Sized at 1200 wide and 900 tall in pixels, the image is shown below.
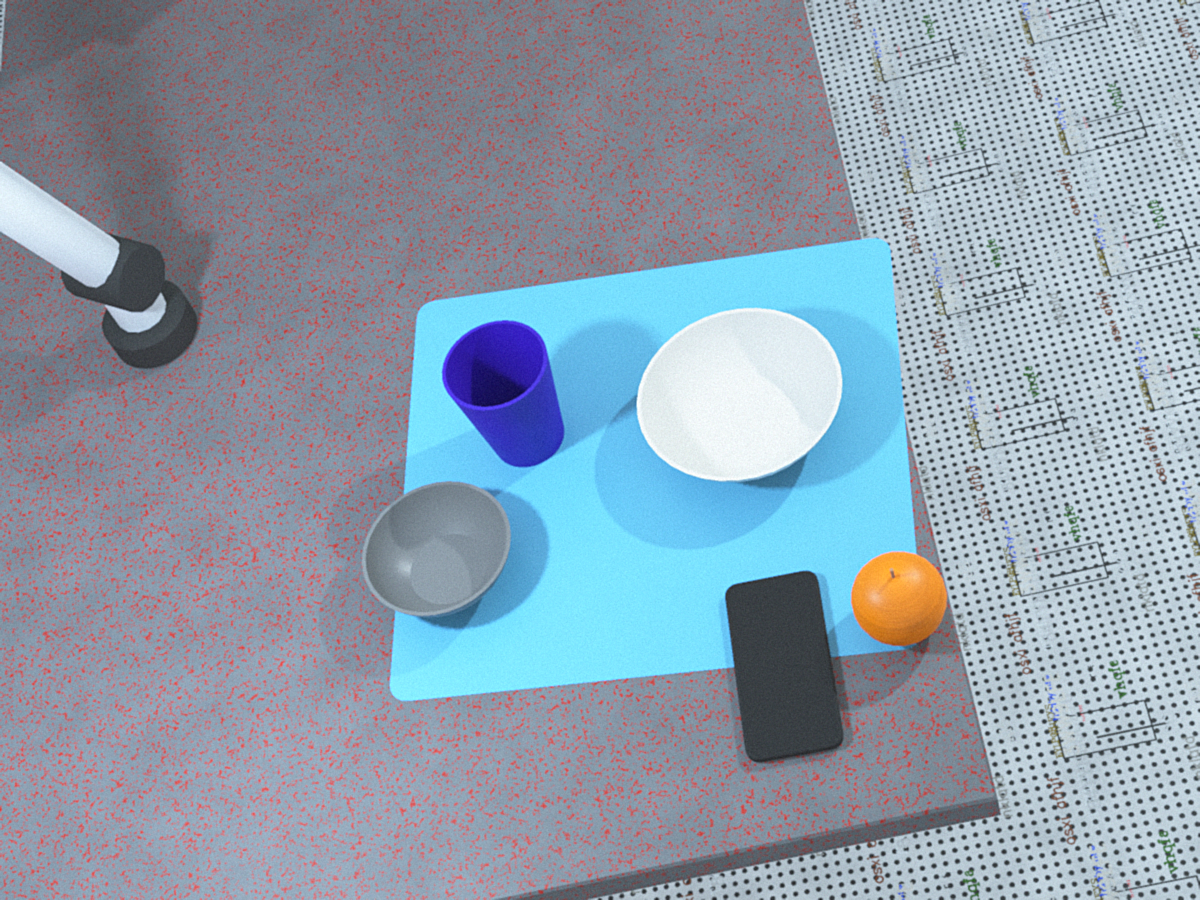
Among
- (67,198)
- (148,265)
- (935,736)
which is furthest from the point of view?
(67,198)

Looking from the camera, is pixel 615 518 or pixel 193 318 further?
pixel 193 318

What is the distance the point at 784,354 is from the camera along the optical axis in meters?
1.614

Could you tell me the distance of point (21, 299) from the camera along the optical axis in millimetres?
1868

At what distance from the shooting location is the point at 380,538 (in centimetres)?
159.7

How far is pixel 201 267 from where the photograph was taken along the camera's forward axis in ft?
6.025

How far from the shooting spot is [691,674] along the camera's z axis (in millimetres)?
1502

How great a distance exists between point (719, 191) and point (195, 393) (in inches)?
18.45

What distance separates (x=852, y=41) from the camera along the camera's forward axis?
307.1cm

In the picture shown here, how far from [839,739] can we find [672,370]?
1.095 feet

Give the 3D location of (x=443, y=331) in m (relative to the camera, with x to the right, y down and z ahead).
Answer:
(-0.129, -0.098, 1.731)

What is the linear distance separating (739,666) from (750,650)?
0.014 m

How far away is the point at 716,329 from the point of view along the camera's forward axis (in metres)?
1.622

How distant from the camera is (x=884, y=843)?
7.829 ft

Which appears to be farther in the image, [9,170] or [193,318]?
[193,318]

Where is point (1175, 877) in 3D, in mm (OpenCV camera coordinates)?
(626, 465, 2286)

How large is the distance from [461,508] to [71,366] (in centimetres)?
42.0
